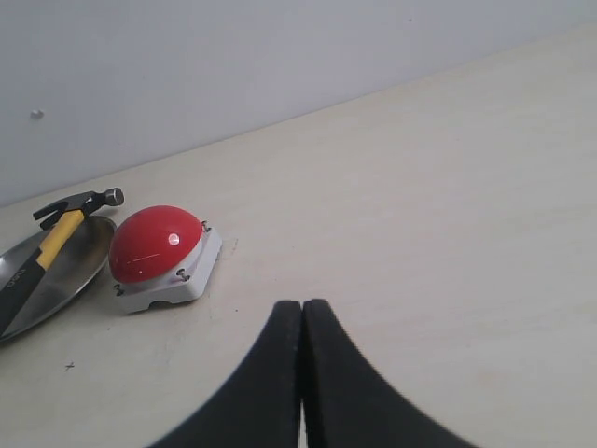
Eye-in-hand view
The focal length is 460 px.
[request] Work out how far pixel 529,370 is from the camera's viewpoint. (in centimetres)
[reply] 27.3 cm.
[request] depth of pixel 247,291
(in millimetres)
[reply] About 415 mm.
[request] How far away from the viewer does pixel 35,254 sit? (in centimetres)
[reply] Somewhere near 49.2 cm.
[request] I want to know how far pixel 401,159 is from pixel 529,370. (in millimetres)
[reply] About 276 mm.
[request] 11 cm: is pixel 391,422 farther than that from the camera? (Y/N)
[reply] N.
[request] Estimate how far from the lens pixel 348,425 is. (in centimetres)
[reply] The camera is 6.6 cm from pixel 348,425.
